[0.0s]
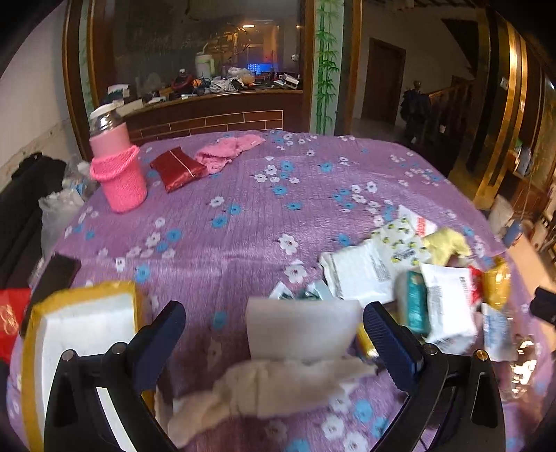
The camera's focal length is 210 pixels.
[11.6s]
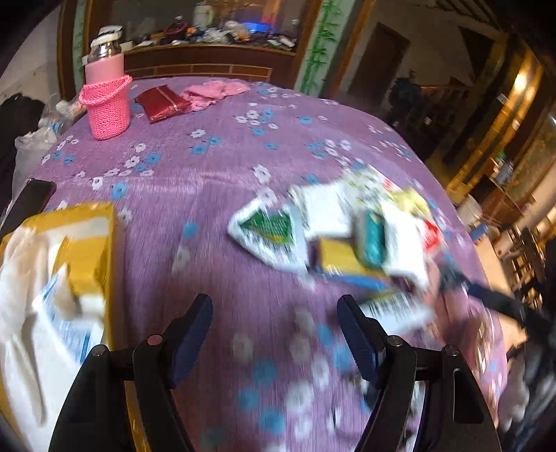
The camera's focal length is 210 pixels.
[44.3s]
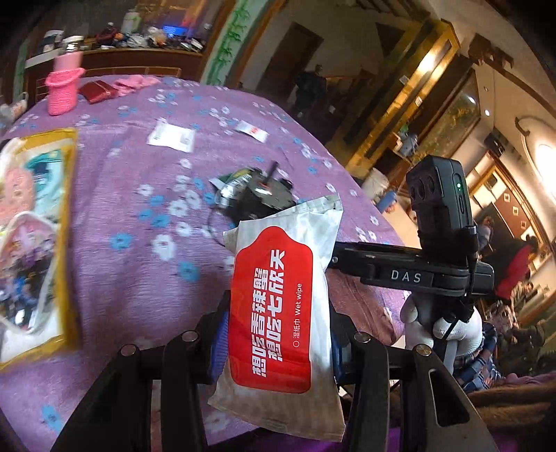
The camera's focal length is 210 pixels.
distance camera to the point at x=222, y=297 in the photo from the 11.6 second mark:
6.5 in
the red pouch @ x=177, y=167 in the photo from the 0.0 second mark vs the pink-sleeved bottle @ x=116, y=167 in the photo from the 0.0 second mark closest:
the pink-sleeved bottle
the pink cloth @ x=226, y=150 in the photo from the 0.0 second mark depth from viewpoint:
15.4 in
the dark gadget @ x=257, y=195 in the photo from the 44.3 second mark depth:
8.5 in
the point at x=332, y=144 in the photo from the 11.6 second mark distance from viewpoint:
14.3 in
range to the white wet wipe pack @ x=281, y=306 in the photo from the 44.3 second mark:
3.3 in
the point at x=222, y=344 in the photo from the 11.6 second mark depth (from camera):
5.7 in
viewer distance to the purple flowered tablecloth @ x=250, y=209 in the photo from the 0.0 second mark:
11.8 in
